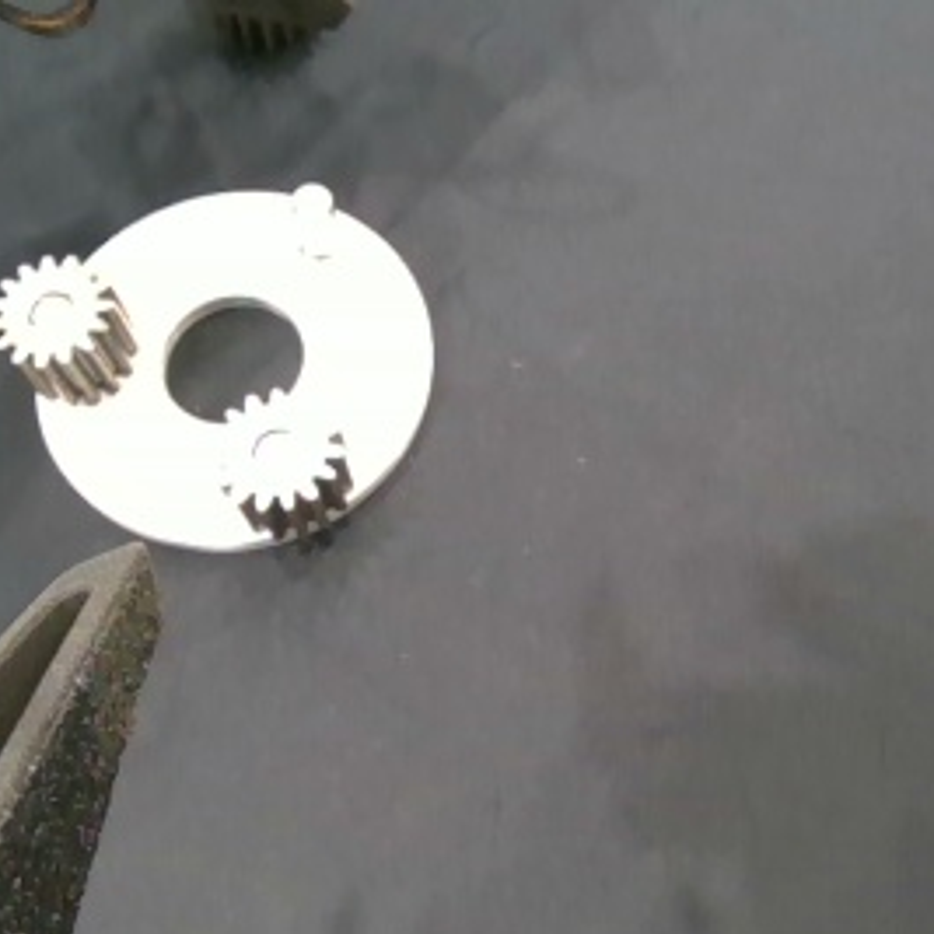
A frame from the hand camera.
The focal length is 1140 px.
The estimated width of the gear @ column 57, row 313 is 2 in.
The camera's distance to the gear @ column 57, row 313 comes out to 15 in.
